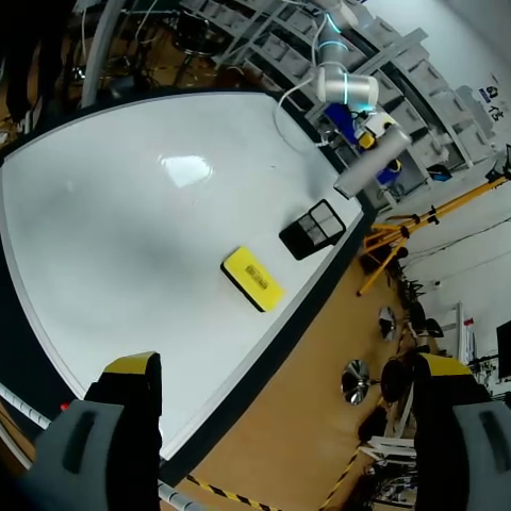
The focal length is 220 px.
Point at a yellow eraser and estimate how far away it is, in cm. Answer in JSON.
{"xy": [245, 272], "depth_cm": 35.3}
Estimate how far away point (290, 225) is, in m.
0.482
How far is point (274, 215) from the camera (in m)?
0.472
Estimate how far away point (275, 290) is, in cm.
37.4
